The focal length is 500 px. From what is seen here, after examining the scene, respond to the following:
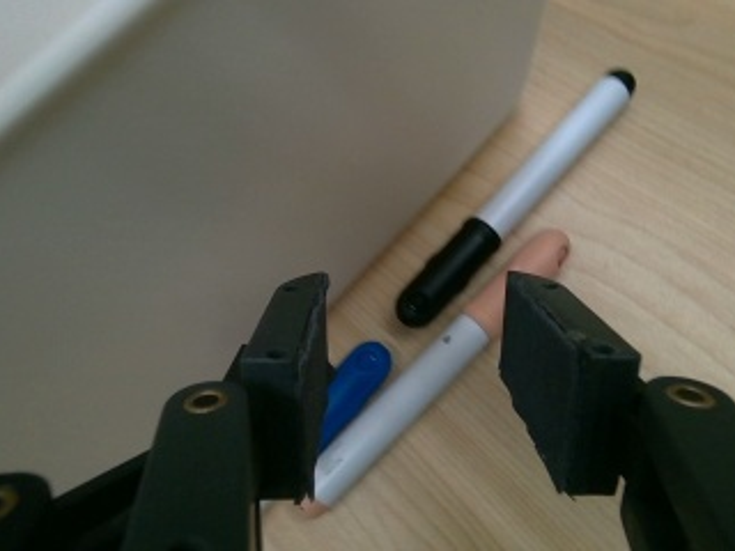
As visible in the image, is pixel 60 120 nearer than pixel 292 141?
Yes

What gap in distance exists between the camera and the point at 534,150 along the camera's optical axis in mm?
197

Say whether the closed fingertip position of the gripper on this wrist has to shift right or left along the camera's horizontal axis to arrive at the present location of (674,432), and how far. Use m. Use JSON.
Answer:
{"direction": "right", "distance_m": 0.027}

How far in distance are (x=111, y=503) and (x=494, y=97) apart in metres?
0.17

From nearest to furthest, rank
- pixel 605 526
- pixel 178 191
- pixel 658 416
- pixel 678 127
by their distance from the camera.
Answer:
pixel 658 416 < pixel 178 191 < pixel 605 526 < pixel 678 127

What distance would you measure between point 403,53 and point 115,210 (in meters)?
0.07

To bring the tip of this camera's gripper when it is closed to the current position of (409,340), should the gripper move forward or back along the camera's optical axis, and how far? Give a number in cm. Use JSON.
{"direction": "forward", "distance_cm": 7.9}

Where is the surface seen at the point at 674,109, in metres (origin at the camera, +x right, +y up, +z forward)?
(0.126, 0.068, 0.202)

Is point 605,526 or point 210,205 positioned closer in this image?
point 210,205

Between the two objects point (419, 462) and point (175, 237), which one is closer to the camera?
point (175, 237)

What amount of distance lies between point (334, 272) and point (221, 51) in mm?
100

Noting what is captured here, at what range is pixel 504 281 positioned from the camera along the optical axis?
0.592ft

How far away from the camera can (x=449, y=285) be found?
181 mm

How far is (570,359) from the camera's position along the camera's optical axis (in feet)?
0.24

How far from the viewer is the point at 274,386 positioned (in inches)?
2.83

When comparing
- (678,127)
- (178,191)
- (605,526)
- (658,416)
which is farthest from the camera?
(678,127)

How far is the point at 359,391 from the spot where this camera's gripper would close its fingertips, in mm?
72

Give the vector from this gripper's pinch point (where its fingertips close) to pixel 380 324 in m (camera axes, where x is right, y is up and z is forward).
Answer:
(-0.005, -0.013, 0.082)

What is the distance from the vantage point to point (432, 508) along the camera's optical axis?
0.17m

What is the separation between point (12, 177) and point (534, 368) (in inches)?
3.29

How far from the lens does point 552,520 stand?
6.49 inches

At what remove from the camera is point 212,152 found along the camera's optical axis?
0.294 ft

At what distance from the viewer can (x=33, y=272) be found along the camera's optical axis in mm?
78

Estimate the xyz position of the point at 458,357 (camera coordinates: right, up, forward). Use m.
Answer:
(0.032, -0.029, 0.175)

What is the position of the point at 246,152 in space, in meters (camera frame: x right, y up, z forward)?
(-0.023, 0.024, 0.097)

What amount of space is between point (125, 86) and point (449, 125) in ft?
0.37

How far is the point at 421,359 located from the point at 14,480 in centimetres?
13.2
